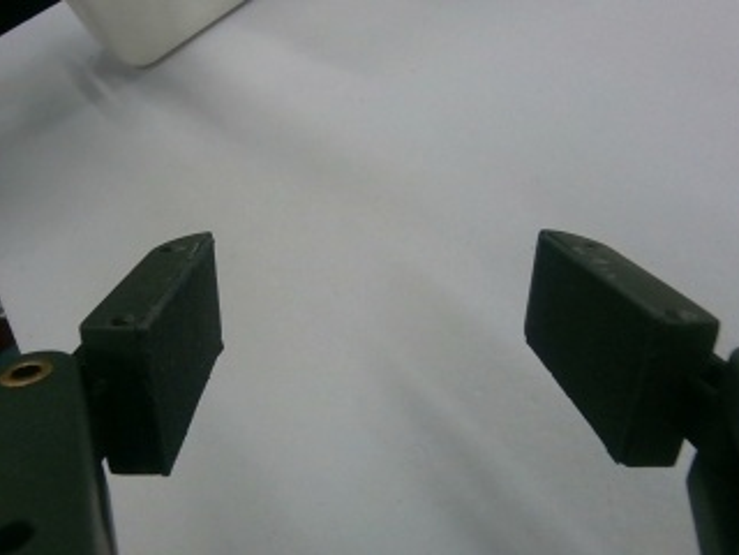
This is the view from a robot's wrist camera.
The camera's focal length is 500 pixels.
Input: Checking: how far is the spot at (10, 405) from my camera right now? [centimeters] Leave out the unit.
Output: 6.1
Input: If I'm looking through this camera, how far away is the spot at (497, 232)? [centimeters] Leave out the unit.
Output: 20.5
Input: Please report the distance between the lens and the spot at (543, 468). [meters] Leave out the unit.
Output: 0.151
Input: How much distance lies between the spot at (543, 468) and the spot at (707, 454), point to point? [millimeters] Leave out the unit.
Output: 85
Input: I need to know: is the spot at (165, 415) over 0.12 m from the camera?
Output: No.
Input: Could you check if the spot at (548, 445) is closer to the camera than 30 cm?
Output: Yes.
